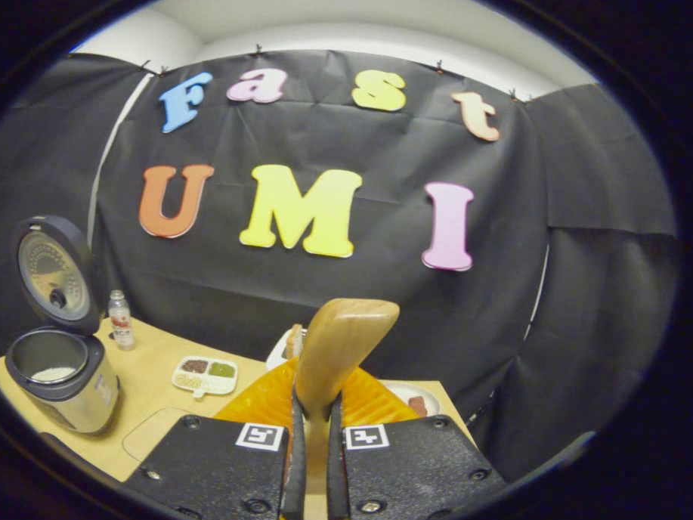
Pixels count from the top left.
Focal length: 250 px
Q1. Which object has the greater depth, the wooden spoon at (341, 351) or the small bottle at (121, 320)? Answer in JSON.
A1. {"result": "small bottle"}

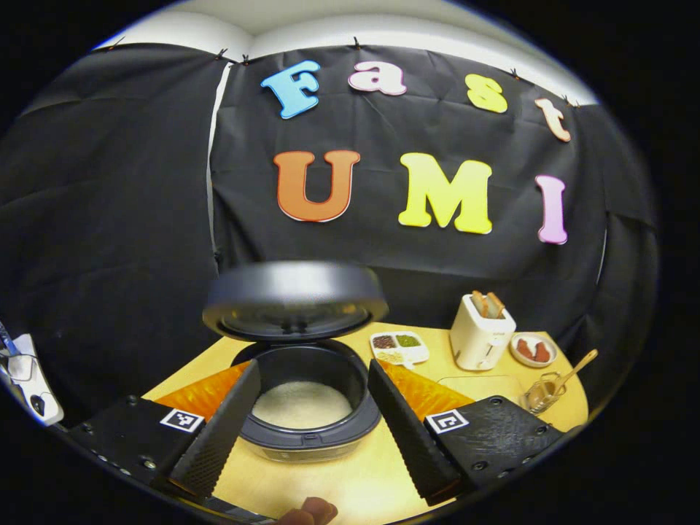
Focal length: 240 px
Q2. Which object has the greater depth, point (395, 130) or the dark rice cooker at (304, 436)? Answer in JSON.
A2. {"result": "point (395, 130)"}

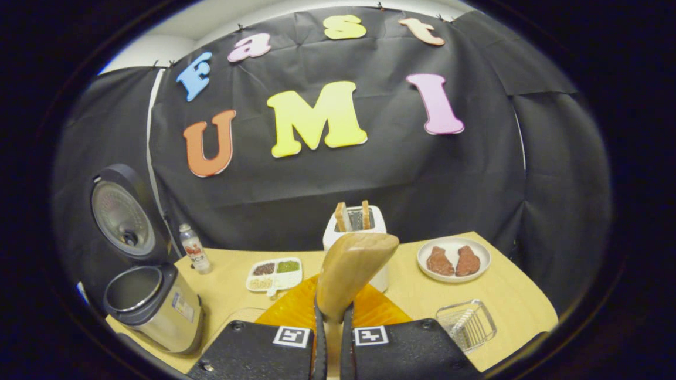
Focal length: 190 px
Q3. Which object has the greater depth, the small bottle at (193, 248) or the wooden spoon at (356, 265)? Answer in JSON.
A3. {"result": "small bottle"}

